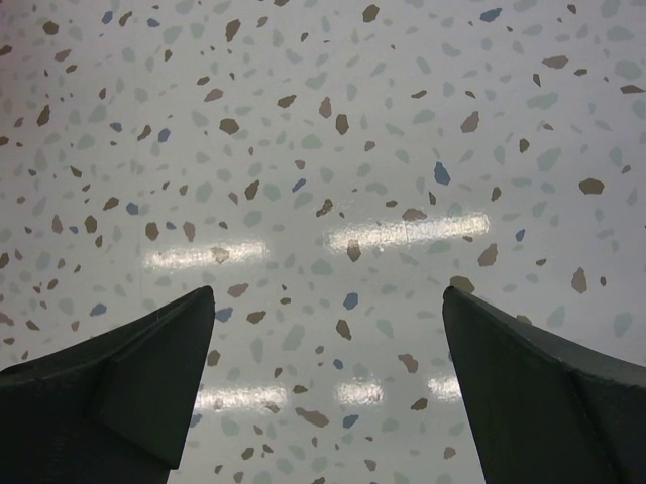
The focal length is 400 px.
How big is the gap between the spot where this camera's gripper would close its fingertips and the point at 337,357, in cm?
21.6

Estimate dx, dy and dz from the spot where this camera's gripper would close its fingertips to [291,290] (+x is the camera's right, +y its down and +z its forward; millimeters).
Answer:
(-35, 21, 214)

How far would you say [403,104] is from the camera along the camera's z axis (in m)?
0.362

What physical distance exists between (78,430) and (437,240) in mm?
311

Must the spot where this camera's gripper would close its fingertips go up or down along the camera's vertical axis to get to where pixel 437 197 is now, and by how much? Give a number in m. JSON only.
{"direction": "up", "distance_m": 0.063}

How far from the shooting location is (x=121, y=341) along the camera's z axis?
91 mm

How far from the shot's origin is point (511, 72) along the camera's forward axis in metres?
0.349

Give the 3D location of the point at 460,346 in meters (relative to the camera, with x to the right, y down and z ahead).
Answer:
(0.042, 0.032, 0.129)

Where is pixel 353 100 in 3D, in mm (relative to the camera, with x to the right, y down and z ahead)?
(21, -138, 370)

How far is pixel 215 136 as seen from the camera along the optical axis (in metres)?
0.391

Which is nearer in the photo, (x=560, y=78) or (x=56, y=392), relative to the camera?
(x=56, y=392)

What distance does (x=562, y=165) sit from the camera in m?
0.334

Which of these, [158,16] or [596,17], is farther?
[158,16]

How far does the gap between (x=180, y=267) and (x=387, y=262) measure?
19.8 cm

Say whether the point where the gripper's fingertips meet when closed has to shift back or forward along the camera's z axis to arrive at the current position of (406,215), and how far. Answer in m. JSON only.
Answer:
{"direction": "forward", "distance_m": 0.203}

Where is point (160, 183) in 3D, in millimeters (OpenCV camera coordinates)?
(-170, -65, 396)

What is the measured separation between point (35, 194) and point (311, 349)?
0.339 meters

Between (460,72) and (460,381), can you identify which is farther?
(460,72)

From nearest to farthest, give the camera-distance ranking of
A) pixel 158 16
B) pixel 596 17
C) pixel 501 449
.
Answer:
1. pixel 501 449
2. pixel 596 17
3. pixel 158 16

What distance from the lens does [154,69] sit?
41.0 centimetres

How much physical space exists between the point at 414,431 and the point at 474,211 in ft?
0.638

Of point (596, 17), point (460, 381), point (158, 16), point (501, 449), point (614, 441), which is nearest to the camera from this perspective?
point (614, 441)

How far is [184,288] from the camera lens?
381mm

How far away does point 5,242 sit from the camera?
42.0 centimetres

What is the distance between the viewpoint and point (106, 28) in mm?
425

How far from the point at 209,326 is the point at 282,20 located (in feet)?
1.164
